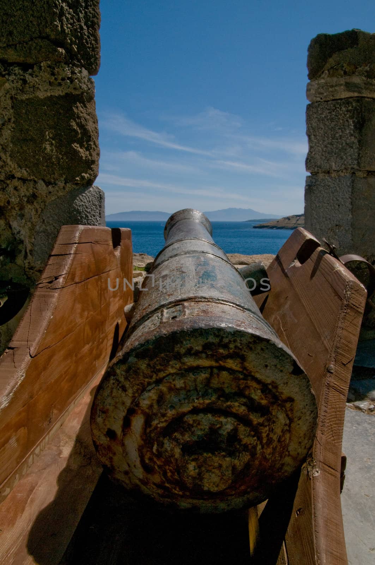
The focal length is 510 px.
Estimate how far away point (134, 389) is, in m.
2.701
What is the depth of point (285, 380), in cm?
269.9
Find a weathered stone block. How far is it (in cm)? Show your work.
Position in the image: (55, 138)
Edge pixels: (13, 107), (97, 169)
Apparent span = √((97 − 13)² + (169 − 107)²) = 104 px
Actual span ≈ 60.0 cm
Depth = focal length × actual span / apparent span = 510 × 60.0 / 104 = 294.2 cm
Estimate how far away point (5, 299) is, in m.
2.951
